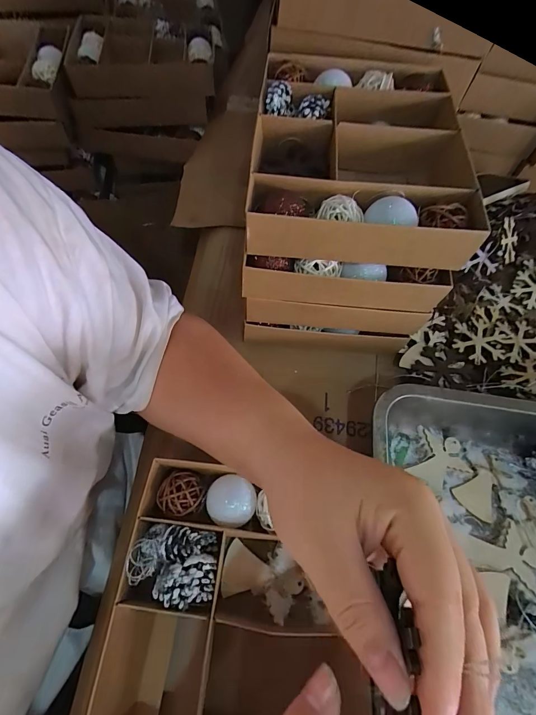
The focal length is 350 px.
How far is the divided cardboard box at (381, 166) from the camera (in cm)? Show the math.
Endpoints: (245, 207), (484, 208)
Physical span ~ 20.0 cm
Span in pixels = sqrt((484 - 245)**2 + (208 - 207)**2) = 239 px
Depth = focal length * physical span / span in pixels = 350 * 20.0 / 239 = 29.3 cm
